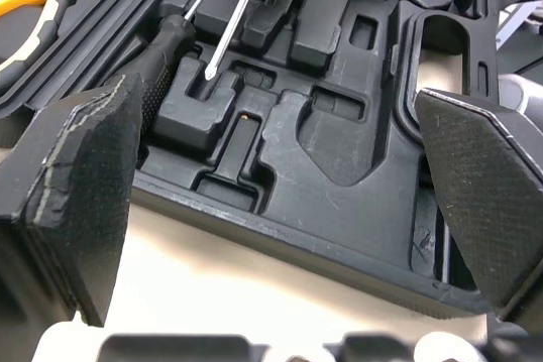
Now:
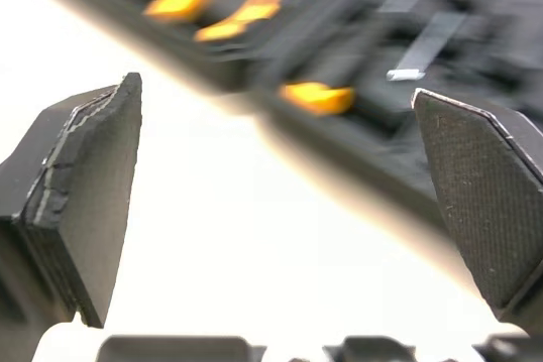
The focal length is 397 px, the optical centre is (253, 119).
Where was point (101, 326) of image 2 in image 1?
on the gripper
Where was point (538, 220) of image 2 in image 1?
on the gripper
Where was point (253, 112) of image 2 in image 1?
hidden
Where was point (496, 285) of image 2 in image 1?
on the gripper
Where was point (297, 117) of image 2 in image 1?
hidden
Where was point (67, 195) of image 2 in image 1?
on the gripper
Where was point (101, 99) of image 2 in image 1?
on the gripper
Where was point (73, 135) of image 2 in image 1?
on the gripper
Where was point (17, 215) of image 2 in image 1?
on the gripper
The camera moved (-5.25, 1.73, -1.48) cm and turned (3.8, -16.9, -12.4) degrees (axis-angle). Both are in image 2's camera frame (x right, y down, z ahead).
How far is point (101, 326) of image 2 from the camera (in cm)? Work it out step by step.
Same point in image 1: it moves with the camera, so can't triangulate
Estimated depth ~ 6.8 cm
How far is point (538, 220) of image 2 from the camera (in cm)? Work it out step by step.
Same point in image 1: it moves with the camera, so can't triangulate
Estimated depth ~ 5.9 cm
